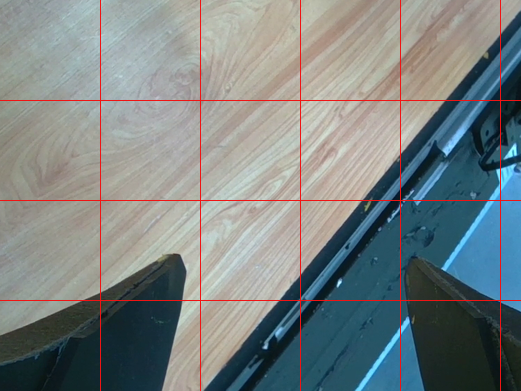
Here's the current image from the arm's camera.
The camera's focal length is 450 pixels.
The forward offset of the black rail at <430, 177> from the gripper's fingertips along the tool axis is 210 mm.
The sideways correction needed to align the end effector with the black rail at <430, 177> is 122 mm to the right.
